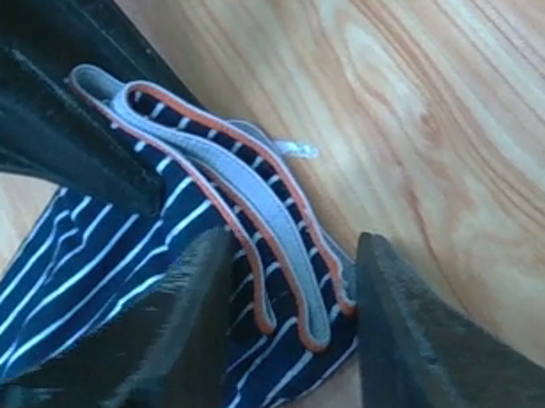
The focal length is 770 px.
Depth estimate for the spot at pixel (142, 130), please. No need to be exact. 155 mm
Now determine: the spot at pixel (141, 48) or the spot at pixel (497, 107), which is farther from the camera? The spot at pixel (141, 48)
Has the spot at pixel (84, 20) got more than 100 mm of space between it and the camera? Yes
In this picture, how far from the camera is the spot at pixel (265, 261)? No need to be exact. 155 mm
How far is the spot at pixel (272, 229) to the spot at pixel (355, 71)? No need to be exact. 36 mm
